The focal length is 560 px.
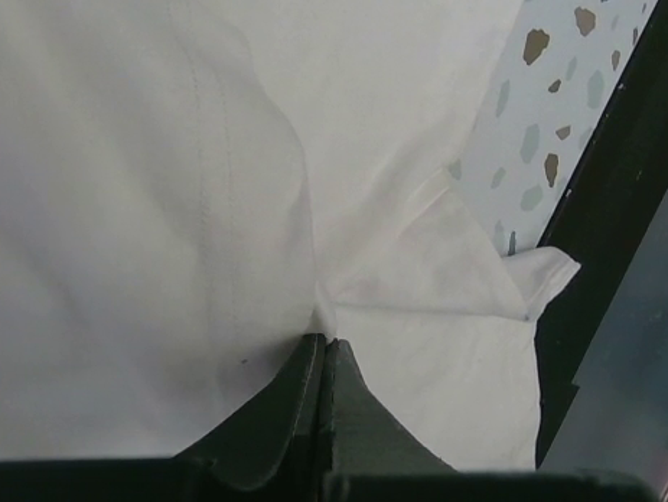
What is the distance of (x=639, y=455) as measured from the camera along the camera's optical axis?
541 millimetres

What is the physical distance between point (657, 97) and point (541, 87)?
0.122 meters

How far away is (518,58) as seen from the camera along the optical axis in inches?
9.88

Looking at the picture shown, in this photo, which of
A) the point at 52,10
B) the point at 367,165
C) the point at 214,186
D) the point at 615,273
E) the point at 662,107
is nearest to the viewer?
the point at 52,10

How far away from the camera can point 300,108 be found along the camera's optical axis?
19.0 cm

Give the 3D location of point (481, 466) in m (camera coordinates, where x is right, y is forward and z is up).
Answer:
(0.090, 0.338, -0.132)

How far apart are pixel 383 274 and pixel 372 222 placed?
0.021 m

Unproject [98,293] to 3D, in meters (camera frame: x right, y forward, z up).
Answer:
(-0.060, 0.146, -0.011)

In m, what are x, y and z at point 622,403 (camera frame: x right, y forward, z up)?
(0.246, 0.466, -0.130)

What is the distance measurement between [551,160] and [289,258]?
198mm

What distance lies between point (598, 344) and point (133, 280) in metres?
0.353

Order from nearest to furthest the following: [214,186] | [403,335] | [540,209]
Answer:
[214,186]
[403,335]
[540,209]

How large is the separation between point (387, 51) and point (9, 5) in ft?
0.404

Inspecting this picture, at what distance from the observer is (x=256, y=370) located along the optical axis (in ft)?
0.499

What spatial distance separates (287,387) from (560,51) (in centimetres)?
23.6

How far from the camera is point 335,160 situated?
206mm

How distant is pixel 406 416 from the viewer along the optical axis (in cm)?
28.4

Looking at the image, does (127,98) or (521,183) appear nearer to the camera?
(127,98)

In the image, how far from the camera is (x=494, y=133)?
25.7 centimetres

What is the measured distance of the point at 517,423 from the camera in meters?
0.351

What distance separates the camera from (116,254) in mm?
143

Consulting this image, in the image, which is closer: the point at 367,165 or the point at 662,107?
the point at 367,165

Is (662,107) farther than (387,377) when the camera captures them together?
Yes
